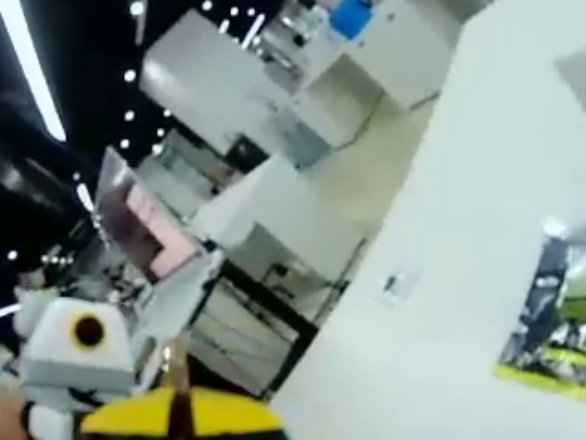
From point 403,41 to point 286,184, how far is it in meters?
1.36

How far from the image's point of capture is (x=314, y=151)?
4221mm

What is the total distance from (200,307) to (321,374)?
0.660 feet

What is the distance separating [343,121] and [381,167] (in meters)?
1.01

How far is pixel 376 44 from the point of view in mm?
2536

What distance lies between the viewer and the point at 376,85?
3.68 meters

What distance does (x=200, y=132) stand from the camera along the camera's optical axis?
4.79 meters

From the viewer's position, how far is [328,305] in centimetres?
206.5

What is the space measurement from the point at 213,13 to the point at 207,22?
0.62 metres

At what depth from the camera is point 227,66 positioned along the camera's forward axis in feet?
14.35

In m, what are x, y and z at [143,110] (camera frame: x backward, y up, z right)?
(-4.975, 1.569, -2.052)

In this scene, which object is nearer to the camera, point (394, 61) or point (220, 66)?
point (394, 61)

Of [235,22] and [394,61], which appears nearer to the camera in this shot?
[394,61]

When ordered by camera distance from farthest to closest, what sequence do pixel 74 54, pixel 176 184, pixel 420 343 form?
pixel 176 184, pixel 74 54, pixel 420 343

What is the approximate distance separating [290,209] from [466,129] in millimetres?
1516

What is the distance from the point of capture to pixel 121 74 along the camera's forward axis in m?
4.35

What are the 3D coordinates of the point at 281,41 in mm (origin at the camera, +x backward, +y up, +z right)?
(-4854, 2415, -49)

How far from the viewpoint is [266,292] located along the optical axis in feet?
2.67

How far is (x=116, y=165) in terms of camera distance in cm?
56.0

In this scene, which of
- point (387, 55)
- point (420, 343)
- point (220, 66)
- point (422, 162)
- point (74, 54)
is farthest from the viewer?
point (220, 66)

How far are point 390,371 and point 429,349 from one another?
5.2 cm

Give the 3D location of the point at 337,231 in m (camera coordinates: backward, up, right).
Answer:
(-2.210, -0.067, 0.261)

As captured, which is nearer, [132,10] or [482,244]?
[482,244]
